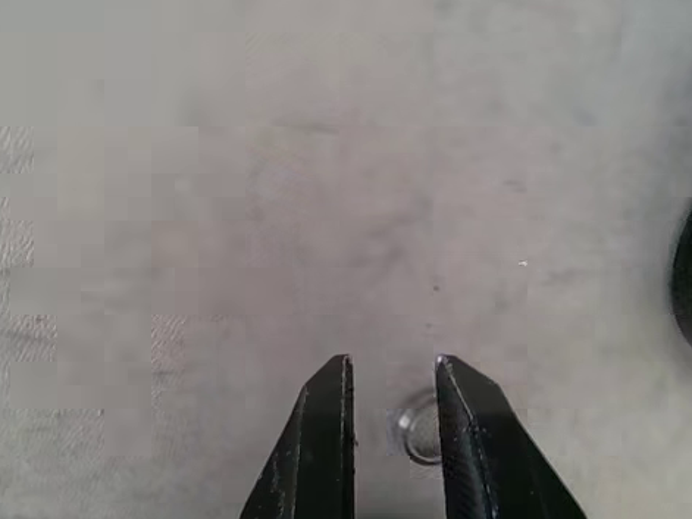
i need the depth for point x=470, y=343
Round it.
13 centimetres
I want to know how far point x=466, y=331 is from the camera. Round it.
13 centimetres
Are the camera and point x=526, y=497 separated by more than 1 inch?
Yes
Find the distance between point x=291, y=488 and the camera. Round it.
7 centimetres
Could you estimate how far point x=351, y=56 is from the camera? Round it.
11 centimetres
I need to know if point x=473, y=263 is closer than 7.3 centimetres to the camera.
No
